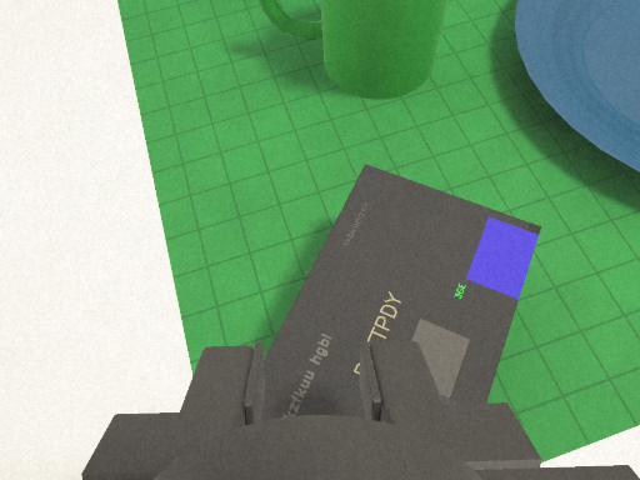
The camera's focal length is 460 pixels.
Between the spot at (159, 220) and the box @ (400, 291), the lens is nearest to the box @ (400, 291).
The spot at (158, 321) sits 23.0 cm from the camera.
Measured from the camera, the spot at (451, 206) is 19.0 cm away.
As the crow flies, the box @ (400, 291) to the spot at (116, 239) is 16.2 cm.
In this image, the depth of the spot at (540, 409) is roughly 20.3 cm.
